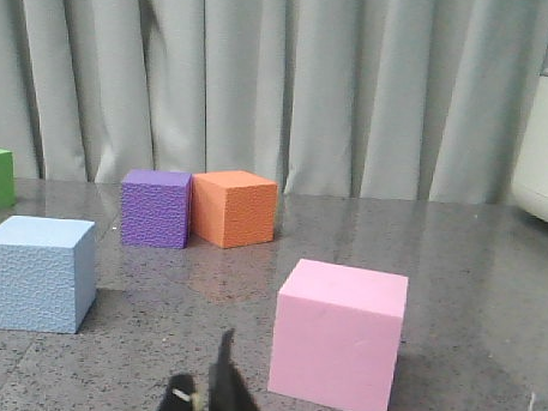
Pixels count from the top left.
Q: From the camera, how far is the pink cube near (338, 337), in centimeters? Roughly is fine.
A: 30 centimeters
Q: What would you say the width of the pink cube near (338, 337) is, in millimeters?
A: 63 millimeters
